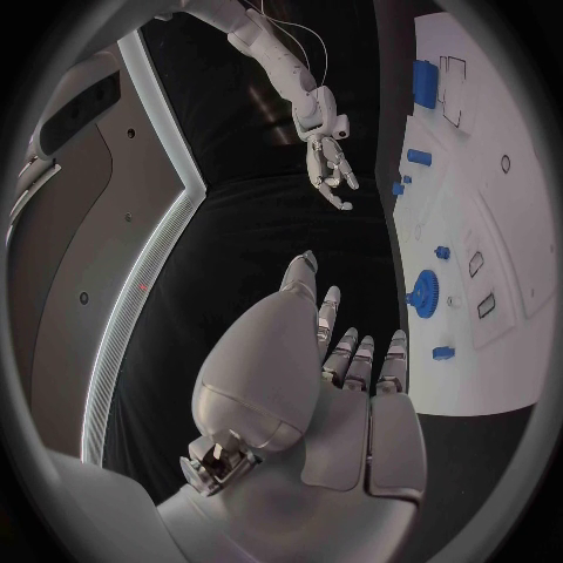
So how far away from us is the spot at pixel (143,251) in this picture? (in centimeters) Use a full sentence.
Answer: In this image, the depth of the spot at pixel (143,251) is roughly 94.6 cm.
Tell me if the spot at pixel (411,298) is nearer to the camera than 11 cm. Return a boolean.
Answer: False
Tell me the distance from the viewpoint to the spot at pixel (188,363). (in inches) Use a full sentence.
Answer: The distance between the lens and the spot at pixel (188,363) is 24.1 in.
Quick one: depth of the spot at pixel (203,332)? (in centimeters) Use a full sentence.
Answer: The distance from the camera to the spot at pixel (203,332) is 65.4 cm.
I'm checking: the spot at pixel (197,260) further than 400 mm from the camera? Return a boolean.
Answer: True
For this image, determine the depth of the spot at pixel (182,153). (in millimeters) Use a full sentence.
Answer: The estimated depth of the spot at pixel (182,153) from the camera is 1087 mm.
